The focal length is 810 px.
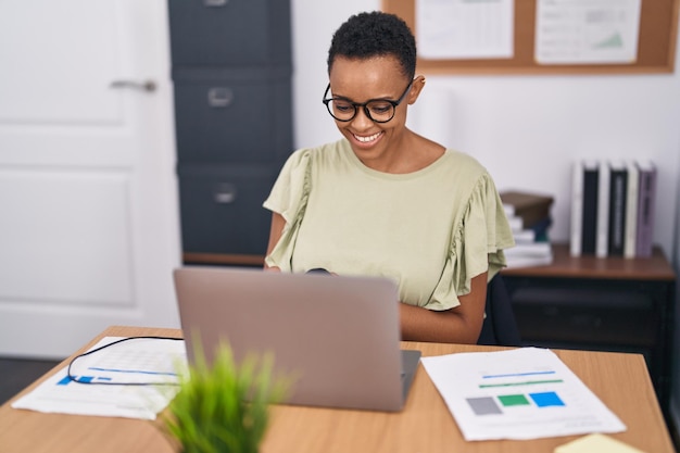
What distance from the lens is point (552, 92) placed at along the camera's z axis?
2855 millimetres

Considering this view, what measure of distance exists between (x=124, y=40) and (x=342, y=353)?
7.31 feet

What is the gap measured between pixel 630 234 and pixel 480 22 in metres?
0.89

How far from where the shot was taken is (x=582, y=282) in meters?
2.57

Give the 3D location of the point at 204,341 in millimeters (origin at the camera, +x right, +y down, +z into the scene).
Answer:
(-204, 173, 1213)

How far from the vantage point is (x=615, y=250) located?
2705 mm

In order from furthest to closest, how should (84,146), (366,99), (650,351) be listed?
(84,146) > (650,351) > (366,99)

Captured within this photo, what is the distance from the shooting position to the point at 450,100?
2832mm

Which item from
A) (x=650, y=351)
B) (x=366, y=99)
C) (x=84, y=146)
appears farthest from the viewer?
(x=84, y=146)

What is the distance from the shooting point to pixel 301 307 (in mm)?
1140

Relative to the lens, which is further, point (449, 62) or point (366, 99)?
point (449, 62)

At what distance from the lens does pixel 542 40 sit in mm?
2799

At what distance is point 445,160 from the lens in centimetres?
180

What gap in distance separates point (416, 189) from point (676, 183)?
144 centimetres

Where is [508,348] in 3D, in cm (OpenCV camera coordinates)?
(31, 22, 147)

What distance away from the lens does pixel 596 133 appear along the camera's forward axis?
285cm

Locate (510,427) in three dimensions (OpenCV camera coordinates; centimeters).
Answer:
(25, 29, 118)

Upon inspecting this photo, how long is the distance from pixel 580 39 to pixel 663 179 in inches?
22.5

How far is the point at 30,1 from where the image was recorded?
121 inches

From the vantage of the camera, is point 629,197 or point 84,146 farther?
point 84,146

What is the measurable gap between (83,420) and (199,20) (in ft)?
6.15

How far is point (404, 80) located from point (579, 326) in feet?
4.37
